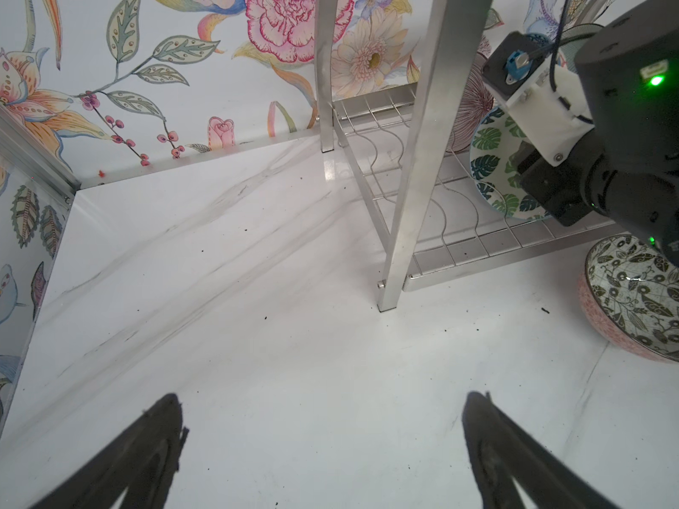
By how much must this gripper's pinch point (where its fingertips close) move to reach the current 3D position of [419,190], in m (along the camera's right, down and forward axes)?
(0.055, -0.086, 0.084)

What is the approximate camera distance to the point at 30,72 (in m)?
0.347

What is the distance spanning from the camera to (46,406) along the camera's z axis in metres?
0.287

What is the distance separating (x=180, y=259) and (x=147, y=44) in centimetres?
27.7

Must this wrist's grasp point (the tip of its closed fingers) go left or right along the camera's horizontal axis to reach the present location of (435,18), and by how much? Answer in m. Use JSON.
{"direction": "right", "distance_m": 0.043}

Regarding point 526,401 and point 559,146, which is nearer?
point 559,146

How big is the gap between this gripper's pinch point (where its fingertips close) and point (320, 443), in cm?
21.0

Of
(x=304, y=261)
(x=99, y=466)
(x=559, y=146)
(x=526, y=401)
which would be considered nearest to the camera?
(x=99, y=466)

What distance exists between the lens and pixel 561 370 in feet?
0.978

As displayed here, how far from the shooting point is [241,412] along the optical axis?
283 mm

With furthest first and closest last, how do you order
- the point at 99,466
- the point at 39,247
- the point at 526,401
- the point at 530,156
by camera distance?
1. the point at 39,247
2. the point at 526,401
3. the point at 530,156
4. the point at 99,466

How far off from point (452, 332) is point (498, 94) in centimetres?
21.5

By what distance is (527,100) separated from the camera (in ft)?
0.756

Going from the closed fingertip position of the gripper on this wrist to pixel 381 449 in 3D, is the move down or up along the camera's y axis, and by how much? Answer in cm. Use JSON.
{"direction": "down", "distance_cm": 11.8}

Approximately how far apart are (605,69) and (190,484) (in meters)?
0.395

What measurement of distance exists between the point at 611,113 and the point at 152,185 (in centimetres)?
52.5

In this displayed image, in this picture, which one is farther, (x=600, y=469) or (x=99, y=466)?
(x=600, y=469)

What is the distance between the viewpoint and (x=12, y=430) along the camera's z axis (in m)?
0.277

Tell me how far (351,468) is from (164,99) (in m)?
0.518

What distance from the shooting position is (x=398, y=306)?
333 mm

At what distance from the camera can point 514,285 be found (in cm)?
34.3

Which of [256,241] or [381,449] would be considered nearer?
[381,449]

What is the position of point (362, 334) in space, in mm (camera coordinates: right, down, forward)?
(24, 82, 319)

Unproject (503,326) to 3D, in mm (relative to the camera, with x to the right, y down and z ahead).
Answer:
(174, 72, 320)

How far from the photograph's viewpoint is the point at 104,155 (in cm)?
45.7

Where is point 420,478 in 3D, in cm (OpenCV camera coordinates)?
(7.0, 18.2, 25.8)

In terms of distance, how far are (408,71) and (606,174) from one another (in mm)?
396
